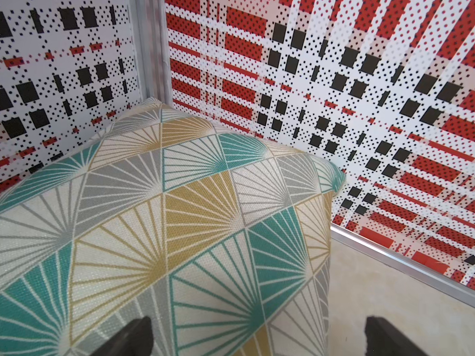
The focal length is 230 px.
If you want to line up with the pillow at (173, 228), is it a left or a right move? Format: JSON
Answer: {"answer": "left"}
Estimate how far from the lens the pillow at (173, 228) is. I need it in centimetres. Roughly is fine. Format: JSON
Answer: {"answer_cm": 19}
